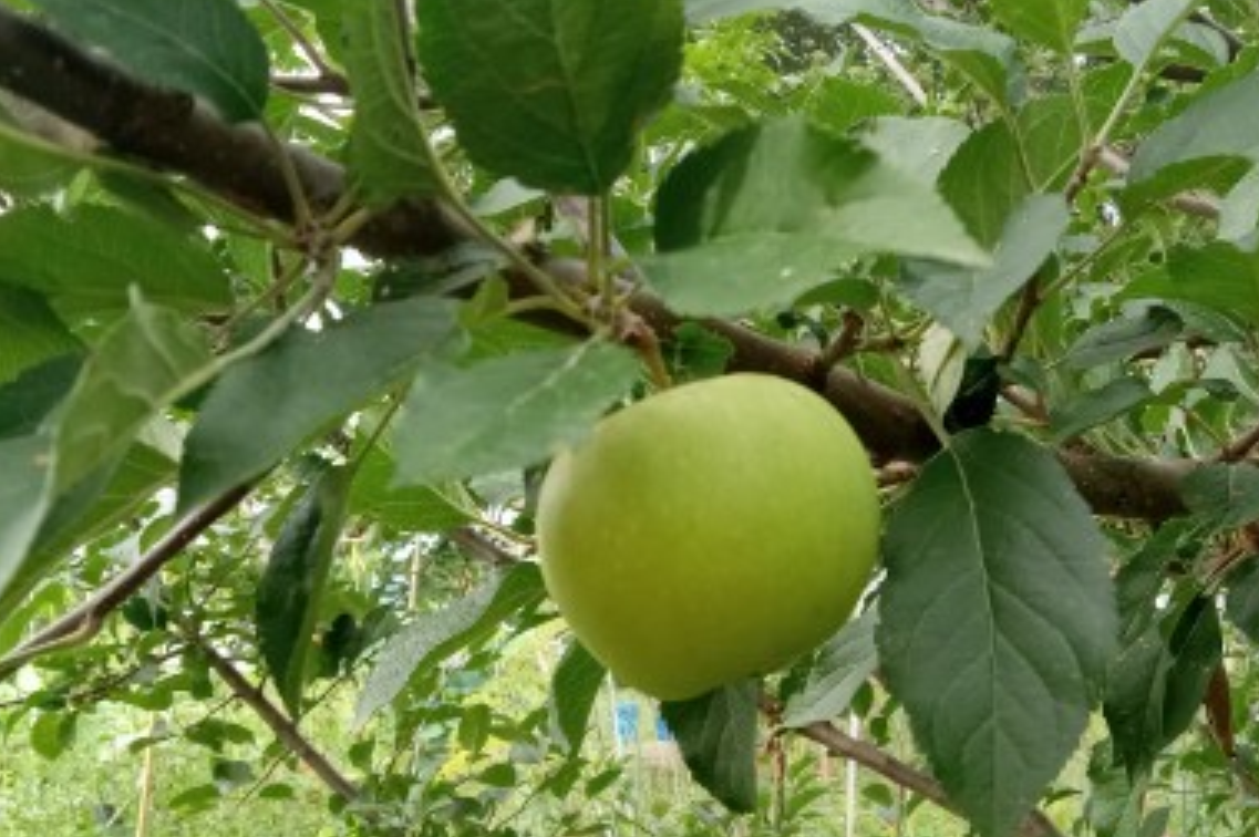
The point at (280, 197) is how far from the camera, in cm?
50.9
Quick one: depth of the green apple, in cm?
50.5
How far is the point at (21, 307) from where the picture was taken, in cm?
49.6
Determine whether the point at (293, 606) is positioned at a distance of less than 30 cm from the camera.
no
What's the camera's distance to the point at (1061, 582), in cm?
55.6
